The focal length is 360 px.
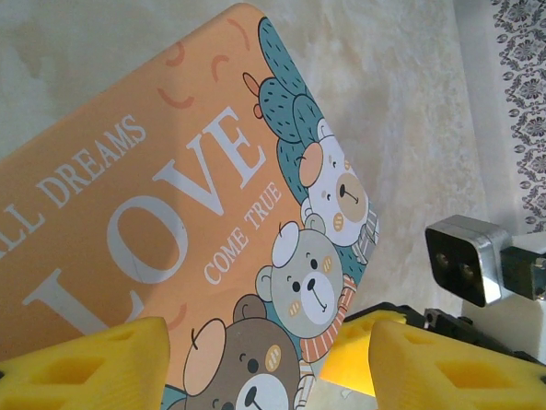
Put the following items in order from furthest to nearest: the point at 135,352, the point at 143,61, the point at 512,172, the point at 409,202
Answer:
the point at 512,172, the point at 409,202, the point at 143,61, the point at 135,352

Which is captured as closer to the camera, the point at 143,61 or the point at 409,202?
the point at 143,61

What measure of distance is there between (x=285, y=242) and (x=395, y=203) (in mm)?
251

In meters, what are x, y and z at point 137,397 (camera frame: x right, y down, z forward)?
(-0.028, 0.040, 0.074)

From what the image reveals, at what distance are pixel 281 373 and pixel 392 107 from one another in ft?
1.045

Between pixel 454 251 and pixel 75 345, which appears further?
pixel 454 251

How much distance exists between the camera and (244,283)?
12.4 centimetres

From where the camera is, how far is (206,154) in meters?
0.117

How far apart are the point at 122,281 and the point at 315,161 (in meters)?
0.094

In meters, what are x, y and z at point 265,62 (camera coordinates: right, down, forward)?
(-0.003, -0.055, 0.140)

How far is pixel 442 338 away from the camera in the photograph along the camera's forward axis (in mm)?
80

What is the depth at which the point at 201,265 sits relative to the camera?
0.366 feet

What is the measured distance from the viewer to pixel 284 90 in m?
0.147

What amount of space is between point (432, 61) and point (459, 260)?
0.367 metres

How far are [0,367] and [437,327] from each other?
0.226 meters

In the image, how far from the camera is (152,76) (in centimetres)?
10.6

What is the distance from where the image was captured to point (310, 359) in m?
0.143

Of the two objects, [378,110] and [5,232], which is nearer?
[5,232]

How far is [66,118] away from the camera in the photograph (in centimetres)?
8.8

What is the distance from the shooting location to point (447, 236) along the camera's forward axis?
199 millimetres

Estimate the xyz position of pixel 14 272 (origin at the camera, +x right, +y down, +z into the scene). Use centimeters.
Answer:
(-5.6, 1.5, 7.7)

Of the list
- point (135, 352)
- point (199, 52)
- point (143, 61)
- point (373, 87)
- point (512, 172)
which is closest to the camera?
point (135, 352)

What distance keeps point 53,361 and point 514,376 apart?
8.6 cm
